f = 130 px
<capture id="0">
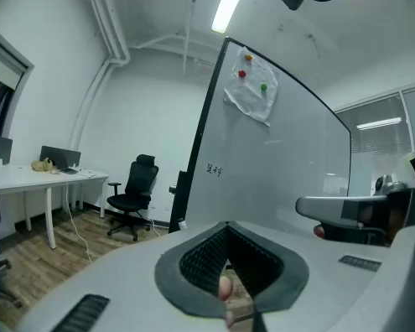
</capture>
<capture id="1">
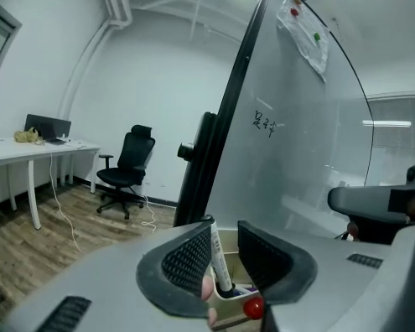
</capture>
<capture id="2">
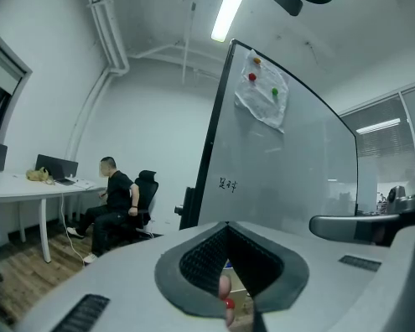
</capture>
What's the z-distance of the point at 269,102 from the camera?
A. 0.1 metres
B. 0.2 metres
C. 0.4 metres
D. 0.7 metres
C
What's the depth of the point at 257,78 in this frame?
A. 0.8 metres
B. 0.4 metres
B
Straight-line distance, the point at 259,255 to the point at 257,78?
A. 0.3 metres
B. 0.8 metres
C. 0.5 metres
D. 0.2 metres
C
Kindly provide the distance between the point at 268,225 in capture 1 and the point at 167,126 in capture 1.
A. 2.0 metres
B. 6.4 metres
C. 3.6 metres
A
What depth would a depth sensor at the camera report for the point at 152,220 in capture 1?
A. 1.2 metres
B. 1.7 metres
B
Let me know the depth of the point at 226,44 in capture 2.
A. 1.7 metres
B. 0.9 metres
A
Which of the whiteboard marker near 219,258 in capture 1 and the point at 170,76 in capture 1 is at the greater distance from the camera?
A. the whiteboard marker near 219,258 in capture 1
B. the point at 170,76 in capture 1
B
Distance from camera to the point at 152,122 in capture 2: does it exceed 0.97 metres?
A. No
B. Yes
B
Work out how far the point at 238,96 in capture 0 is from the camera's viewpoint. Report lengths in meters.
0.4 metres
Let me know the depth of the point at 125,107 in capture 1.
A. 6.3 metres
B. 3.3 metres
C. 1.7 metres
C
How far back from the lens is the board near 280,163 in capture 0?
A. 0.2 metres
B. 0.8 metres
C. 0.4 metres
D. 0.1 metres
C
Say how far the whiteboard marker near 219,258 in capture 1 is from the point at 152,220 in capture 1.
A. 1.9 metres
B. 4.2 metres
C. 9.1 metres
A
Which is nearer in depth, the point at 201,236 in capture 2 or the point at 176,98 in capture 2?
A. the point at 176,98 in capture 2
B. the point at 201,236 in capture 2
B
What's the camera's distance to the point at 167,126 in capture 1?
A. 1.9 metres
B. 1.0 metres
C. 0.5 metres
A
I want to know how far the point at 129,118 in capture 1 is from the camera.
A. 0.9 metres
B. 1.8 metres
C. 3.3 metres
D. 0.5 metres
B
